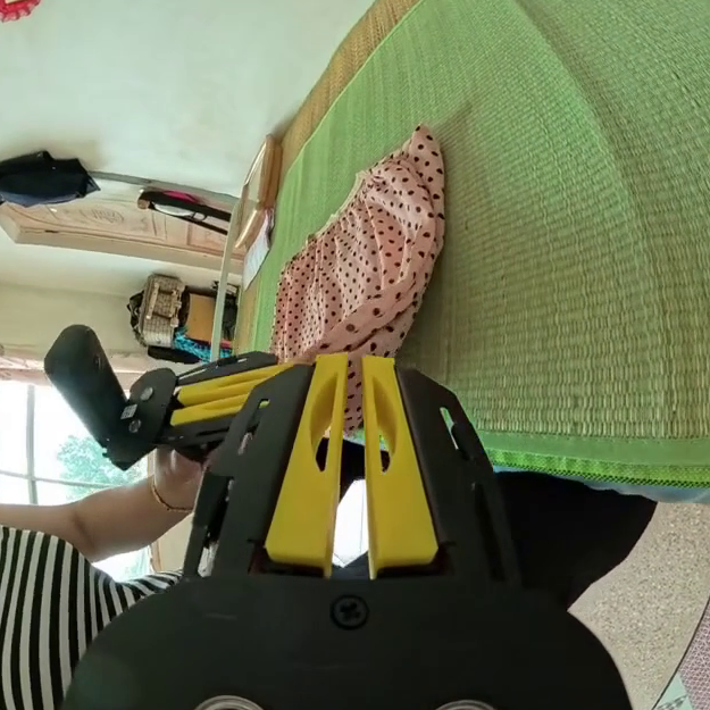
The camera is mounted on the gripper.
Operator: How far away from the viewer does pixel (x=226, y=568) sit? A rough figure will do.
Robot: Looks like 5 cm.
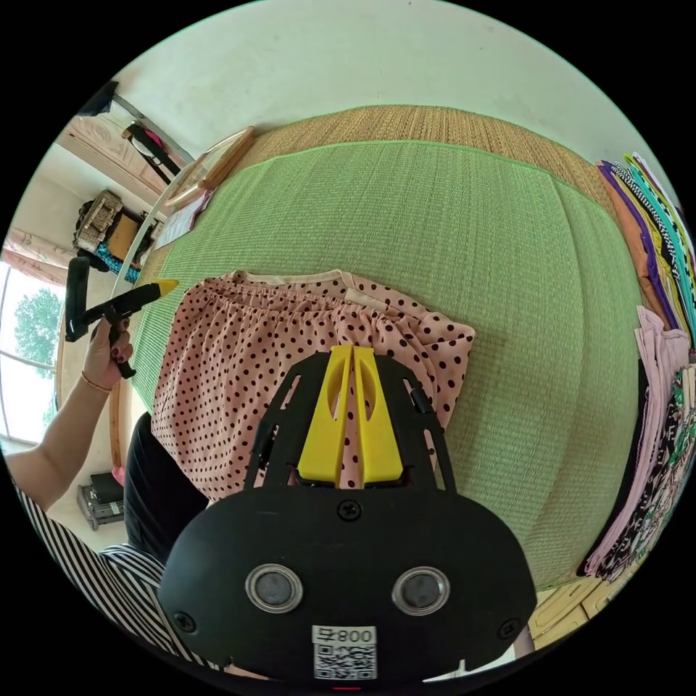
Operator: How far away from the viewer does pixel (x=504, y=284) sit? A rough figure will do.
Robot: Looks like 18 cm.
